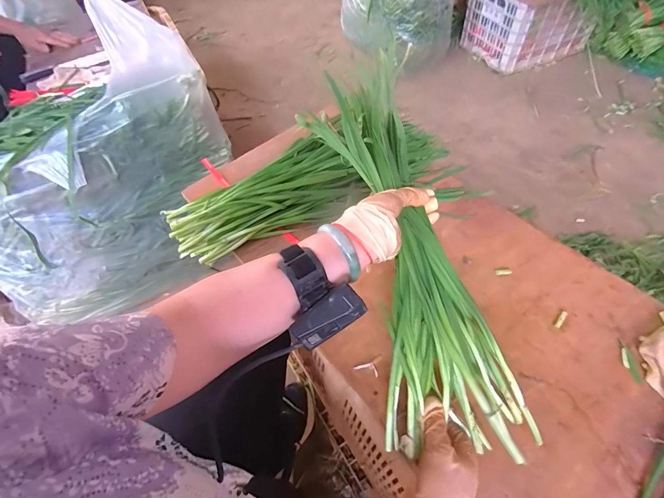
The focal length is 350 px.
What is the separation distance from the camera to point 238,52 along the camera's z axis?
1.838 meters

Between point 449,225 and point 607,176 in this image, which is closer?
point 449,225

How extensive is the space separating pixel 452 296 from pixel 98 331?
13.55 inches

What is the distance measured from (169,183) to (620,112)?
162.9 cm

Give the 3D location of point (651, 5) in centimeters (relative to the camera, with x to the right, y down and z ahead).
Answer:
(131.8, -100.5, 145.6)

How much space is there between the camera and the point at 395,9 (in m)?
1.371

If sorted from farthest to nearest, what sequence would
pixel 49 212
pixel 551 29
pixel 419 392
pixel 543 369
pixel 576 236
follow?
1. pixel 551 29
2. pixel 576 236
3. pixel 49 212
4. pixel 543 369
5. pixel 419 392

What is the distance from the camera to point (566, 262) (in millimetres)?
551

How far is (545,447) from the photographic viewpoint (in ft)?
1.360

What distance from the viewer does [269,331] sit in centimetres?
34.2

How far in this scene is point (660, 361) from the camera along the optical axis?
44.1cm

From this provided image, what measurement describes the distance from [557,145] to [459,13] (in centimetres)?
112.4

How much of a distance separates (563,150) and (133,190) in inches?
54.10

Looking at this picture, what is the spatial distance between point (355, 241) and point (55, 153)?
0.652m

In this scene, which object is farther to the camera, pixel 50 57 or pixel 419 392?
pixel 50 57

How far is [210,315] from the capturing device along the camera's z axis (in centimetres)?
31.7

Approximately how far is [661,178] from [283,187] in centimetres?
130.9

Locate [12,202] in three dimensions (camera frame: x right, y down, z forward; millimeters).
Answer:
(-626, -90, 691)

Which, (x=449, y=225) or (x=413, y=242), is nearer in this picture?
(x=413, y=242)

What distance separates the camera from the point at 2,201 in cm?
68.4

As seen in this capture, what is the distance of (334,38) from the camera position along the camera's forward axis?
5.795ft

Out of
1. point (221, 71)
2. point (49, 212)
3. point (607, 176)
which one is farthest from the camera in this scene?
point (221, 71)

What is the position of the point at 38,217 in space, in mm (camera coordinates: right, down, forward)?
(-601, -64, 720)
